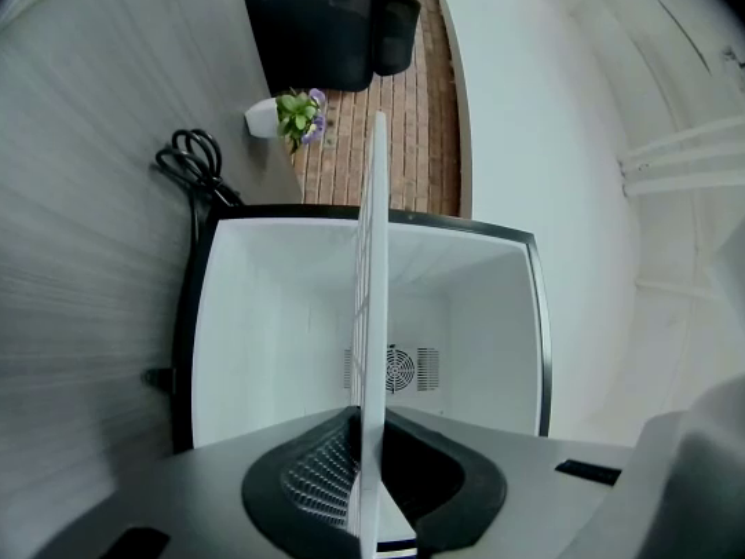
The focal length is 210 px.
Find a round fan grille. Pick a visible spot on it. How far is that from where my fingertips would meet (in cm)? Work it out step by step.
Where the fingertips would meet: at (376, 402), depth ≈ 11.0 cm
Round fan grille: at (398, 365), depth ≈ 40.2 cm
Ahead = object depth − fingertip depth = 40.2 − 11.0 = 29.2 cm
Right of the fingertips ≈ 6.4 cm
Down from the fingertips ≈ 6.4 cm
Straight-line distance = √(ahead² + right² + down²) = √(29.2² + 6.4² + 6.4²) = 30.6 cm
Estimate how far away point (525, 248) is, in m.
0.243
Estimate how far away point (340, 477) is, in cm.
8.3
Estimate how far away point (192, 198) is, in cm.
20.4
